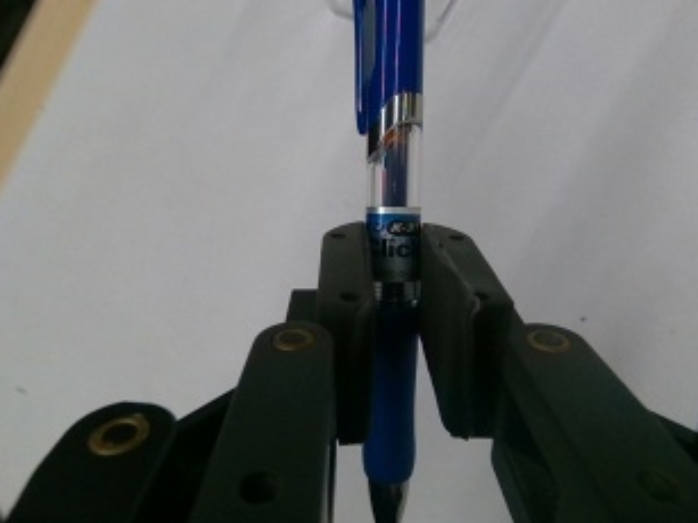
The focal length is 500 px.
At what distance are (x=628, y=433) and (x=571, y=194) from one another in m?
0.142

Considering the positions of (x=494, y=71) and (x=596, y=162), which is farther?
(x=494, y=71)

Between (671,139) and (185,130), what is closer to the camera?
(671,139)

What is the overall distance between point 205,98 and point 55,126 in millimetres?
118

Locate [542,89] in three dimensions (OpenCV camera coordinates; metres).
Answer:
(0.075, -0.066, 0.188)

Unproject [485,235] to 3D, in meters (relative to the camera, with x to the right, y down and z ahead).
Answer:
(0.053, -0.010, 0.190)

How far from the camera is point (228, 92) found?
255mm

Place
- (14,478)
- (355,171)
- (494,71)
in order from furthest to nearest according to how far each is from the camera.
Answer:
1. (14,478)
2. (355,171)
3. (494,71)

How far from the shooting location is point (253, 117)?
24.5cm

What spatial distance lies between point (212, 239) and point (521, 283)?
148 millimetres

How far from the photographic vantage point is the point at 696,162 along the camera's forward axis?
0.536ft

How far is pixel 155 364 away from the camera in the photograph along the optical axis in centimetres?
25.0

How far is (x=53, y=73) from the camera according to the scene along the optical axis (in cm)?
35.1

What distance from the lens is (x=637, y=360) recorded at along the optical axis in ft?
0.534

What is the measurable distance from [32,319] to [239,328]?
14.9 cm

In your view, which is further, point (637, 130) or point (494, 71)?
point (494, 71)

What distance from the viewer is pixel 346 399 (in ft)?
0.252

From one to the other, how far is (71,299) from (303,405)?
26.9cm

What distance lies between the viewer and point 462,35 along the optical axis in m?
0.205

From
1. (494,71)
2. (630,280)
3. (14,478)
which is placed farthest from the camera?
(14,478)

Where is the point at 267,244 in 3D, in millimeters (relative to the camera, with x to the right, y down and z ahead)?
(-38, -8, 232)

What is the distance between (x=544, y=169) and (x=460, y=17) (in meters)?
0.077

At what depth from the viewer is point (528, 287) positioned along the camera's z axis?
0.181 metres
